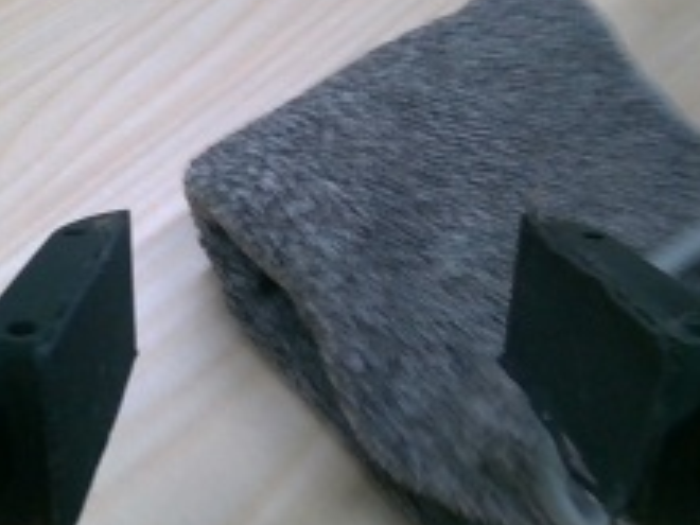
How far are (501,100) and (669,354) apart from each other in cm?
13.3

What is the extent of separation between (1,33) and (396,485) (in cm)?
19.8

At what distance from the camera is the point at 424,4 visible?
26.0cm

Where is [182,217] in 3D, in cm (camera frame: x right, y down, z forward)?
(-4.9, -1.3, 19.8)

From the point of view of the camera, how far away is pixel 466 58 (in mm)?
194

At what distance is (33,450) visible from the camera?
0.229 feet

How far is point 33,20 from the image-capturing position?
0.762 ft

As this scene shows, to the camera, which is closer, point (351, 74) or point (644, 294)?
point (644, 294)

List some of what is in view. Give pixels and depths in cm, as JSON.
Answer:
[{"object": "towel", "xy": [482, 243], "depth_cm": 17.8}]

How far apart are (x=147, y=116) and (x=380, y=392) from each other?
0.397ft

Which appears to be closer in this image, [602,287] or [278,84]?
[602,287]

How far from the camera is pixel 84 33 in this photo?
9.14 inches

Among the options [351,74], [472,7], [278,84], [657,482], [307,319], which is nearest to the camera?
[657,482]

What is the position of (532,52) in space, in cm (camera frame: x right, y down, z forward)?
(5.2, -6.1, 20.4)

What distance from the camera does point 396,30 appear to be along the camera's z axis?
25.1 cm

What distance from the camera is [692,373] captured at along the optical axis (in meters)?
0.075

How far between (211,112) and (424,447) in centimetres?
12.7

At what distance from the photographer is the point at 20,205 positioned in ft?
0.633
